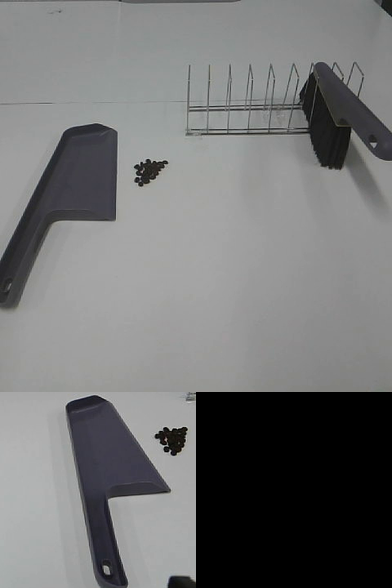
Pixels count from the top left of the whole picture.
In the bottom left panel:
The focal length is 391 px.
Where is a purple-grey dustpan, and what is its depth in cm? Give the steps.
Location: (106, 449)
Endpoints: (81, 498), (165, 483)
Size in the image = √((165 − 81)² + (498 − 483)²) = 85 px
Real size ≈ 11.1 cm
Distance = focal length × real size ÷ size in the image = 391 × 11.1 ÷ 85 = 51.1 cm
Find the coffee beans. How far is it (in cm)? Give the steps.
Location: (172, 439)
Endpoints: (159, 441), (185, 441)
Size in the image = 185 − 159 = 26 px
Real size ≈ 3.6 cm
Distance = focal length × real size ÷ size in the image = 391 × 3.6 ÷ 26 = 54.1 cm
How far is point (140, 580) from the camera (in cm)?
41.4
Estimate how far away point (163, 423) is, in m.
0.594
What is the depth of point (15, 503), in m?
0.491
